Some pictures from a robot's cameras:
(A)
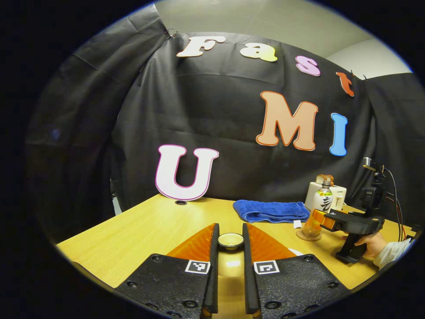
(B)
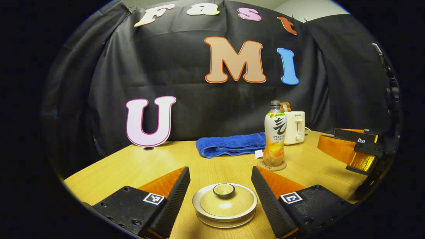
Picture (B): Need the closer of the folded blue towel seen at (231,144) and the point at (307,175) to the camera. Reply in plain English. The point at (307,175) is nearer the lens.
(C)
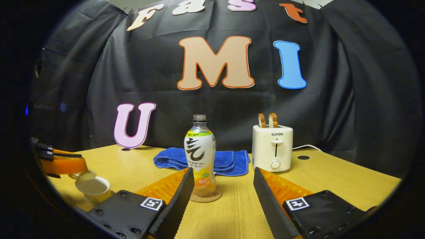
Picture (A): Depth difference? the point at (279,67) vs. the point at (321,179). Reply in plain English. Looks like 10.4 cm.
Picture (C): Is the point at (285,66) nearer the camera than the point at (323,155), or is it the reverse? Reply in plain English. The point at (323,155) is closer.
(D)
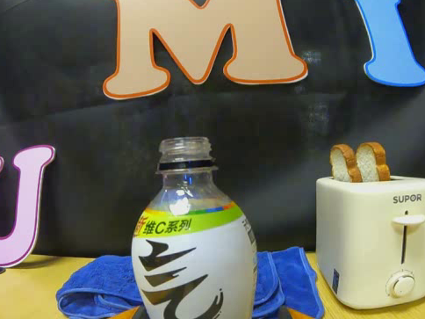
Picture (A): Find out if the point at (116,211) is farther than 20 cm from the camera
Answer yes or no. yes
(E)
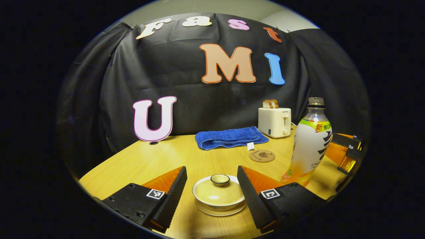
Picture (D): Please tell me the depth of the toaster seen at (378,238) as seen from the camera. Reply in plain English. The camera is 24.4 cm from the toaster seen at (378,238).
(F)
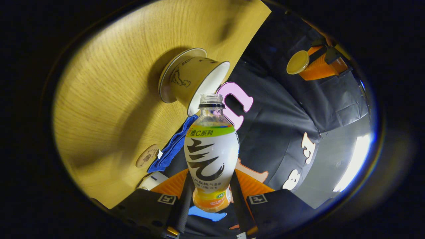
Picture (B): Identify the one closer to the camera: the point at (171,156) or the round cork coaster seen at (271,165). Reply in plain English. The closer one is the round cork coaster seen at (271,165).
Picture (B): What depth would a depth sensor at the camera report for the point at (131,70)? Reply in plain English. Maybe 55.5 cm.
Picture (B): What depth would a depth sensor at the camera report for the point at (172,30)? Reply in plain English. About 54.0 cm from the camera.
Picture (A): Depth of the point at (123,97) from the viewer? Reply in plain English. 51.9 cm.
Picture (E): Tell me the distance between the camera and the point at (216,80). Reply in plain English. Estimated at 56.8 cm.
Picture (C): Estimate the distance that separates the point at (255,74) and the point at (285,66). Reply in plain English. approx 17.3 cm
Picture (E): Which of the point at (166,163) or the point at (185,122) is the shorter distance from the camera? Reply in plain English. The point at (166,163) is in front.
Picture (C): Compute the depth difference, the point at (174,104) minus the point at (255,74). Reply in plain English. Close to 9.3 cm.
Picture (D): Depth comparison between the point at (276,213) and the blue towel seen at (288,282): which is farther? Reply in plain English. My answer is the point at (276,213).
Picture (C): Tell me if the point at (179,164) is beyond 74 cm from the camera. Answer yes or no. no
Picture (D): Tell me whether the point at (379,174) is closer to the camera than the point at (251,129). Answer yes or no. yes
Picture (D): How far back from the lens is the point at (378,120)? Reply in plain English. Approximately 47.3 cm.
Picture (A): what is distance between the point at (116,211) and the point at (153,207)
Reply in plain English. I get 34.8 cm.
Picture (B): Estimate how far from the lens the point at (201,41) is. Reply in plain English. I'd say 56.0 cm.
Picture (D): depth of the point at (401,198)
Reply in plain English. Somewhere near 23.6 cm.
